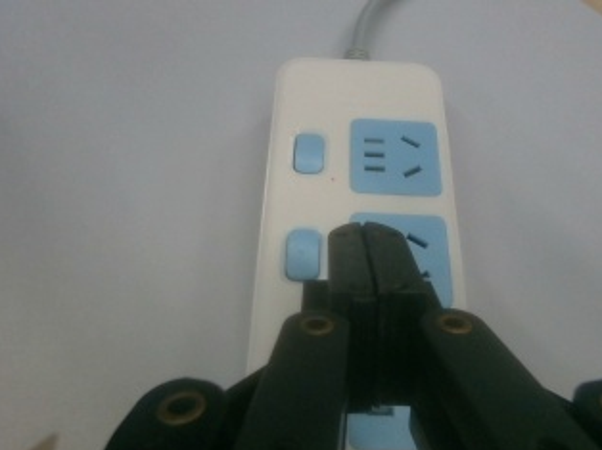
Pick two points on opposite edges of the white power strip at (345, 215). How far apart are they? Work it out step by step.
Actual size: about 7.0 cm
Opposite edges: (263, 215), (455, 215)
Size in pixels = 455 - 263 = 192 px
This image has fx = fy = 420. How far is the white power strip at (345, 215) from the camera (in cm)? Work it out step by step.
Depth = focal length * actual size / size in pixels = 420 * 7.0 / 192 = 15.3 cm
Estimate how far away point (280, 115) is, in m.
0.17
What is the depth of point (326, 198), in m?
0.15
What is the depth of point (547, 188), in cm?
19.6
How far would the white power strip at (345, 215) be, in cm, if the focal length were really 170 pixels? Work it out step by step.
Depth = focal length * actual size / size in pixels = 170 * 7.0 / 192 = 6.2 cm
